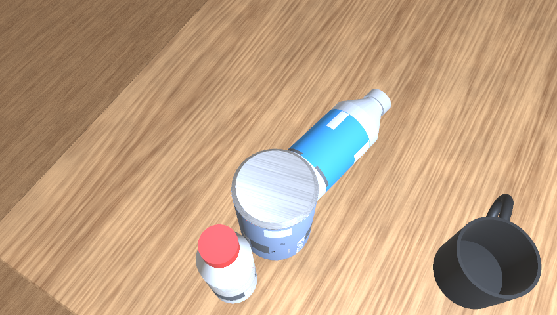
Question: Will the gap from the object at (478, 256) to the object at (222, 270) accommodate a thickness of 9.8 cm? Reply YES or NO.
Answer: YES

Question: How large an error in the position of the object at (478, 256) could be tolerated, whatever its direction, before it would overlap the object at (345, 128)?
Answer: 12.0 cm

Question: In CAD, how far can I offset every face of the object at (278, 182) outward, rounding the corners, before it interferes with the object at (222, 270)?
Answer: 0.9 cm

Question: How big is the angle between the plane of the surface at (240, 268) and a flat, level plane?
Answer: 68°

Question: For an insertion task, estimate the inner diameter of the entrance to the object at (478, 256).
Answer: 6.6 cm

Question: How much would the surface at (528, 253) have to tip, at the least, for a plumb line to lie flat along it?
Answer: 0°

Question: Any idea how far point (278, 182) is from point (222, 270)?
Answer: 8.4 cm

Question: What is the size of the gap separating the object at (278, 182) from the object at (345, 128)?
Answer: 0.5 cm

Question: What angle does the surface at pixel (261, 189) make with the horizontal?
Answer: 0°

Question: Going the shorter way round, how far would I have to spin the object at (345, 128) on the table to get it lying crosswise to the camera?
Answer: 46°

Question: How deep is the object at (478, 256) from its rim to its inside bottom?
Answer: 6.5 cm

